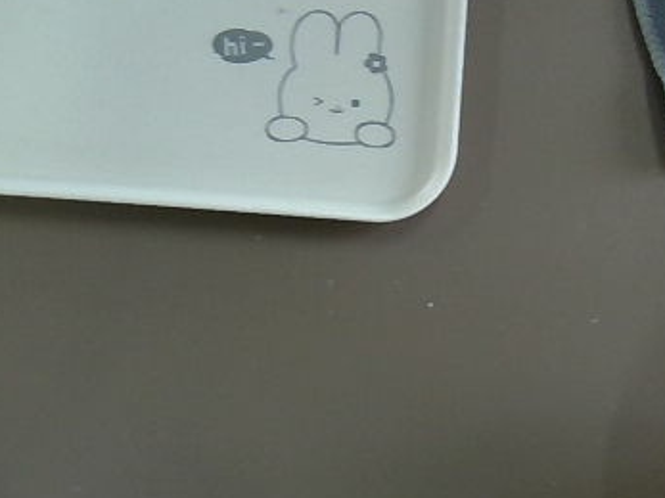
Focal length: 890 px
The surface at (301, 66) appears at a camera distance of 422 mm.
A string stretched from the surface at (648, 175) to the surface at (610, 412) would measure 109 mm.
The surface at (267, 272) is at a depth of 416 mm.
The picture puts the surface at (566, 56) at a depth of 405 mm.
As far as I can tell, the surface at (246, 69) is 426 mm from the camera.
The estimated depth of the surface at (648, 175) from the camera is 393 mm.
The camera sees the surface at (238, 136) at a depth of 423 mm.
